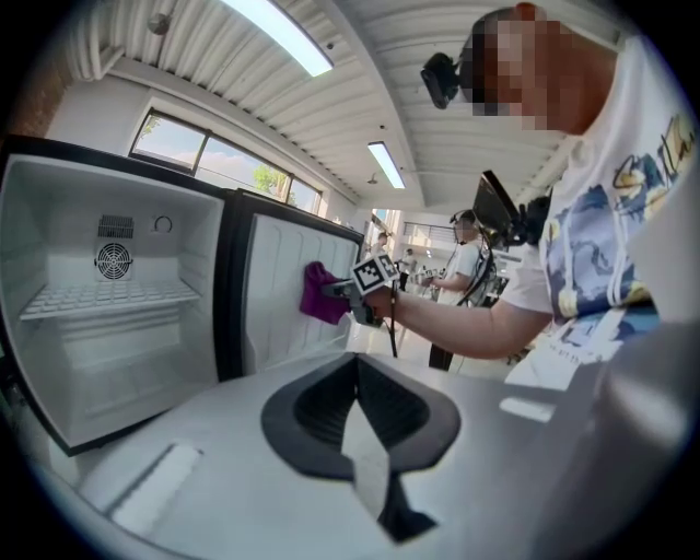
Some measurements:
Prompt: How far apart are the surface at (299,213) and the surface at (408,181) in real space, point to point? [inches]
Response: Looks like 124.5 in.

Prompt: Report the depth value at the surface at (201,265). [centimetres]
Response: About 25.2 cm from the camera.

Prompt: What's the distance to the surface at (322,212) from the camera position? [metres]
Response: Depth: 3.568 m.

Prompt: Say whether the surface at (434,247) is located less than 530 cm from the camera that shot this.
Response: yes

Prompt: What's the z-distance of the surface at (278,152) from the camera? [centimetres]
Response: 215.8 cm, roughly.

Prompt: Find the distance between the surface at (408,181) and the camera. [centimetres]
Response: The surface at (408,181) sits about 276.5 cm away.

